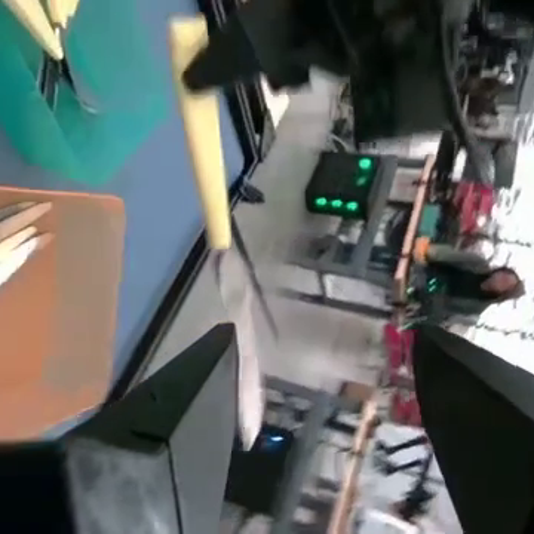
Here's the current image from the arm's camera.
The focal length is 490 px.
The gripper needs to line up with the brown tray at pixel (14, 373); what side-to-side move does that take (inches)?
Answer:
Left 9.3 inches
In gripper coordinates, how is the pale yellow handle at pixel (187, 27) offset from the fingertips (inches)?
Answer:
Left 1.9 inches, up 3.1 inches, forward 5.2 inches
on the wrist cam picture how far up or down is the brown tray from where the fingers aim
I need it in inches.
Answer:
Down 6.9 inches
